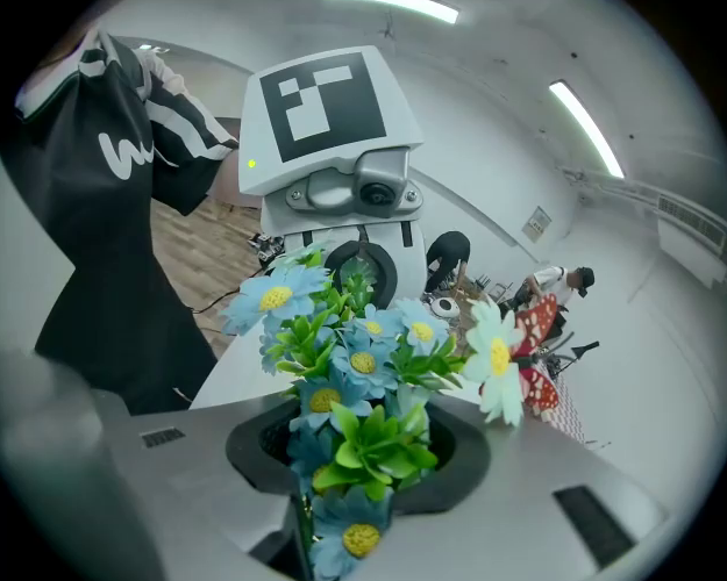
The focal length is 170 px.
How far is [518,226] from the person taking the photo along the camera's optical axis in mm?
2335

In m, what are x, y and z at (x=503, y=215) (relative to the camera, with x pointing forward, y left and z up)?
(2.327, -2.274, 1.241)

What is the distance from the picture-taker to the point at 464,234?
2701mm

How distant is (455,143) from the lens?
1929mm

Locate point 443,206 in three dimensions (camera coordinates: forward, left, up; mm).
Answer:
(2528, -1277, 1350)

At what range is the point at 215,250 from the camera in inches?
60.37

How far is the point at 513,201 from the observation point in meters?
2.150

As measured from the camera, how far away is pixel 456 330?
7.620ft

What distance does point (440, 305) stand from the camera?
2.180 meters

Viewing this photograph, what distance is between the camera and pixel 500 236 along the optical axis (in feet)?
8.364

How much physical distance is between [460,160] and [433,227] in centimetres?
111.2

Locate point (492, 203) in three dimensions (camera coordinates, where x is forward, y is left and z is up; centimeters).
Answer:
(228.1, -204.1, 138.7)

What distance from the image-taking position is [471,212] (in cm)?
247.0

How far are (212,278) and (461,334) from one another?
9.987 feet
